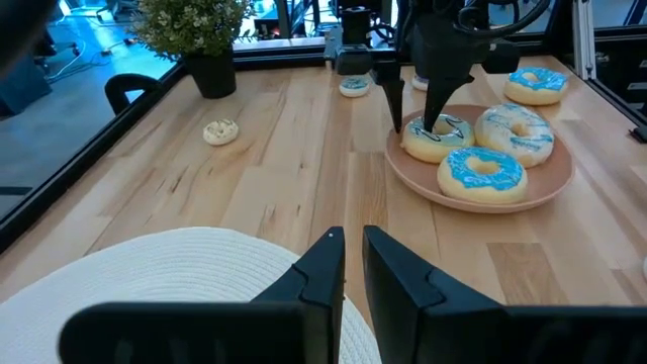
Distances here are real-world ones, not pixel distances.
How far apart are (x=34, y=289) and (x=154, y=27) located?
367mm

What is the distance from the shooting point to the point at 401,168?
14.23 inches

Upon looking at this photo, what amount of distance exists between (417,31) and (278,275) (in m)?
0.253

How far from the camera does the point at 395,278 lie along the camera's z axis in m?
0.071

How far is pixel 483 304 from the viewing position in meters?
0.059

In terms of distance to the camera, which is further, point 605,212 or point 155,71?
point 155,71

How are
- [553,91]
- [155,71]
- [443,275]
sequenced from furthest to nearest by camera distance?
[155,71] → [553,91] → [443,275]

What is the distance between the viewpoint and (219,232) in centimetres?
33.2

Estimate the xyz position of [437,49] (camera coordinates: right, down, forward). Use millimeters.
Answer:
(96, -117, 280)

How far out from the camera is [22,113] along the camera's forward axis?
8.866 feet

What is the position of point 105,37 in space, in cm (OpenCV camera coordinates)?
(-259.6, -174.4, 382.2)

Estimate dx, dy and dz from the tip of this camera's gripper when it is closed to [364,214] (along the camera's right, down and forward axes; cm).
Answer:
(2.9, 1.1, 22.7)

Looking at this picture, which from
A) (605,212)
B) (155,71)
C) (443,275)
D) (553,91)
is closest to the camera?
(443,275)

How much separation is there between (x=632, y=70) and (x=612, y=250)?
1.559 feet

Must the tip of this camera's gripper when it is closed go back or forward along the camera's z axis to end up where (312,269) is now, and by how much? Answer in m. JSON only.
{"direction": "back", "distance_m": 0.037}

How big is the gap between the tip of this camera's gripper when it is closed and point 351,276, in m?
0.182

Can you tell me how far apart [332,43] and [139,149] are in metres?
0.412

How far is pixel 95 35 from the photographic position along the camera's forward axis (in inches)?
150.02

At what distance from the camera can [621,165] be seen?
0.353 m

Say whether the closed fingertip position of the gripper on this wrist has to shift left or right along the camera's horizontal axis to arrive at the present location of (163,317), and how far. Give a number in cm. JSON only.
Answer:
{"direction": "left", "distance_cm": 2.8}

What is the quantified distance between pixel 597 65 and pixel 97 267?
0.779m

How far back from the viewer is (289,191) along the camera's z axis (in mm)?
375

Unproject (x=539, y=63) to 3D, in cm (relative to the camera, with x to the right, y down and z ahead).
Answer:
(36.2, -20.8, 55.0)

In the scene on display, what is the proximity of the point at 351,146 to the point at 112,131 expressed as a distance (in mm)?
369

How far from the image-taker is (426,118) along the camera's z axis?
0.365 meters

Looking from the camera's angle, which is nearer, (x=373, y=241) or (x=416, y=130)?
(x=373, y=241)

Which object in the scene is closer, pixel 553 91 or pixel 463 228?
pixel 463 228
